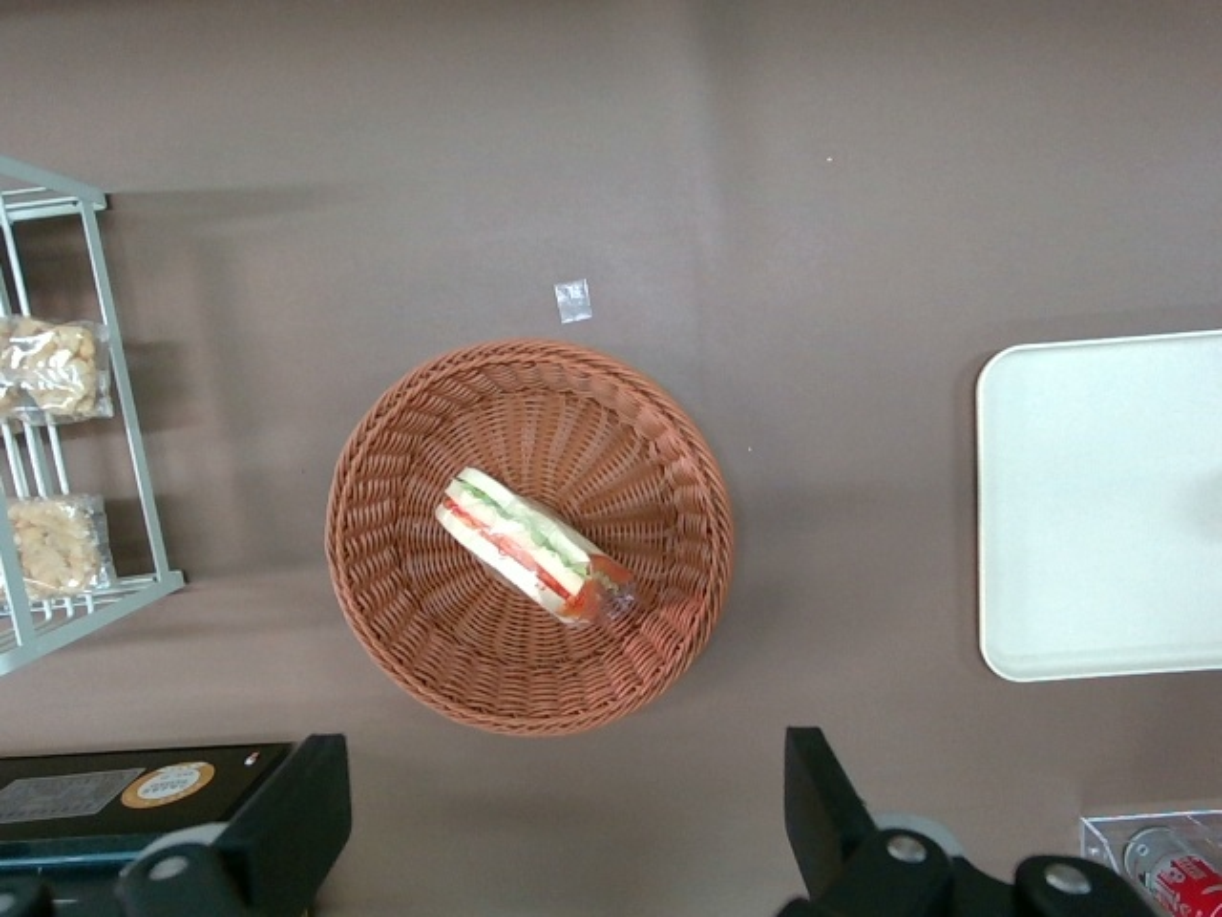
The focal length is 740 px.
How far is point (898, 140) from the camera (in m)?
0.539
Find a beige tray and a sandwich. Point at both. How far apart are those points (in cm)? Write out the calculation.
Beige tray: pixel (1108, 516), depth ~ 56.6 cm
Sandwich: pixel (531, 545), depth ~ 49.0 cm
Offset in the image plane ~ 43.4 cm
Depth offset = 56.6 - 49.0 = 7.6 cm
Straight-line distance = sqrt(offset in the image plane**2 + depth offset**2) = sqrt(43.4**2 + 7.6**2) = 44.1 cm
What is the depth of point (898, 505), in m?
0.574
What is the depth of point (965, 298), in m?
0.552
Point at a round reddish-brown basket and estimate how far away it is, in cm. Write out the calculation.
Position in the image: (392, 612)
Edges: (325, 537), (732, 537)
Span in pixels = 732 - 325 = 407 px
Actual span ~ 29.3 cm
Distance = focal length * actual span / span in pixels = 740 * 29.3 / 407 = 53.3 cm
